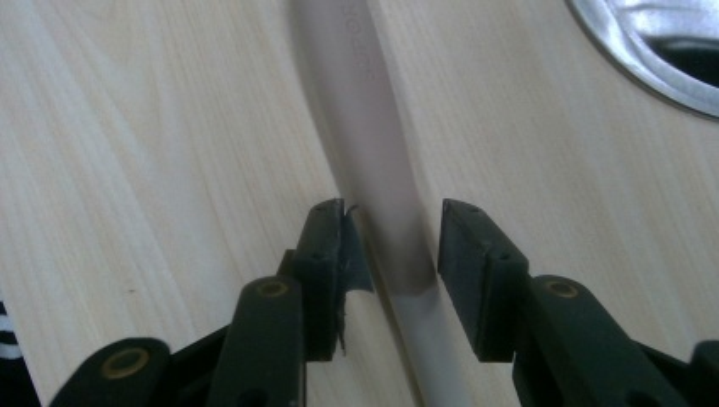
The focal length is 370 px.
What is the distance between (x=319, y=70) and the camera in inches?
4.73

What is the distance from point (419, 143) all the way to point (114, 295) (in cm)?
11.3

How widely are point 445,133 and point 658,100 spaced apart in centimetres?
7.4

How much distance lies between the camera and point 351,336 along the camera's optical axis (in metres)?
0.122

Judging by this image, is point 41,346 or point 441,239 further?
point 41,346

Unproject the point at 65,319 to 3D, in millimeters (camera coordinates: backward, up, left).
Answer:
(-120, -38, 96)

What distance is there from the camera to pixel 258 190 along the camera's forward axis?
0.122m

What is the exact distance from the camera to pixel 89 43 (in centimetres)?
12.1

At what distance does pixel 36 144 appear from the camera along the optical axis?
12.1cm

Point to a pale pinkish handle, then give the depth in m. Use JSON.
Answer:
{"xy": [373, 128], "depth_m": 0.118}

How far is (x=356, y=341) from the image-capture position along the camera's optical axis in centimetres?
12.2

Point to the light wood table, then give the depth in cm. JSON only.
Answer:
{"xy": [153, 153], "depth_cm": 12.1}

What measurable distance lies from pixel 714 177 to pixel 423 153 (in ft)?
0.328

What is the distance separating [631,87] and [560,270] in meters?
0.067

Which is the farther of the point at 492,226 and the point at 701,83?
the point at 701,83

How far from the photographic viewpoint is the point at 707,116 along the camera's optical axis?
0.125m

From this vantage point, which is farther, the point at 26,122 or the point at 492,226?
the point at 26,122

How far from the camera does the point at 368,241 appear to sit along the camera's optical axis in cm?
10.3

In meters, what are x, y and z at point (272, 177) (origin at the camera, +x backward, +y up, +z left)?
(-0.122, 0.009, 0.029)
